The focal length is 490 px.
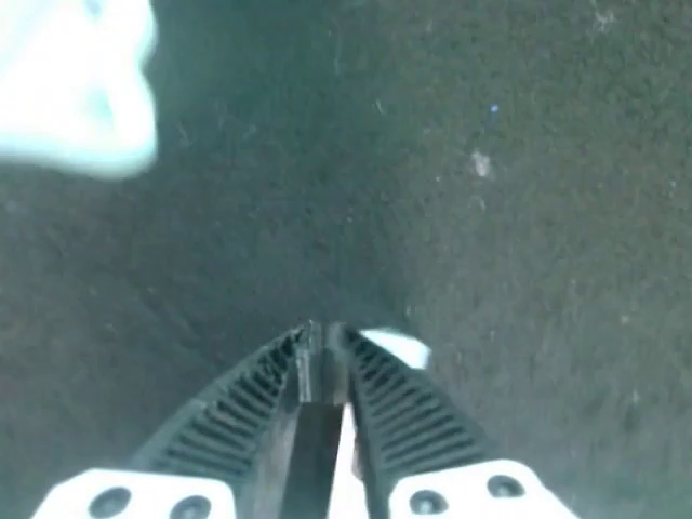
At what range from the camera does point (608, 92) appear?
143mm

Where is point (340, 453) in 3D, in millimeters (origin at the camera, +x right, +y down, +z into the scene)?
(-5, 52, 130)

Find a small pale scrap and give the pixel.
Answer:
(396,349)

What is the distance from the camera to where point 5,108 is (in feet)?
0.458

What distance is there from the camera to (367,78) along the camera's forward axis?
144 millimetres

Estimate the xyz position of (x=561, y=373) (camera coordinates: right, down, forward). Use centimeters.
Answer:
(5.8, 3.3, 14.1)

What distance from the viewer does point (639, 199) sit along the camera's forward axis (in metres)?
0.143

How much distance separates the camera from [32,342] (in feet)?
0.461

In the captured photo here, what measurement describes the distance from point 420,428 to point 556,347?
68mm

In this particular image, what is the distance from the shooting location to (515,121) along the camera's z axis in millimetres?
143

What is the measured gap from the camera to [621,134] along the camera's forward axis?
5.63 inches

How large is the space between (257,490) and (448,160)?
3.97 inches

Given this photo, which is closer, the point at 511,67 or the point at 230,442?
the point at 230,442

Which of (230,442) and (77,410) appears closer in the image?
(230,442)

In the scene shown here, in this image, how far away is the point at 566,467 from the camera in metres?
0.140

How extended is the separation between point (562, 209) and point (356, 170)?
0.061 m

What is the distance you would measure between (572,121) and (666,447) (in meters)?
0.098

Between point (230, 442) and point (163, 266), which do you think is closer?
point (230, 442)
